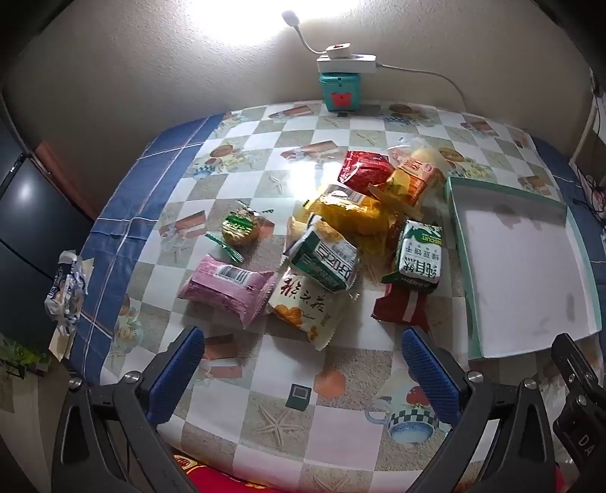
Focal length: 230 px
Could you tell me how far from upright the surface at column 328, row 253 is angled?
47 degrees
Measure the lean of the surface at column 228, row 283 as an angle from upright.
85 degrees
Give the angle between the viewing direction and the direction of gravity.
33 degrees
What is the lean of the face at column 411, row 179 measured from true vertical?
86 degrees
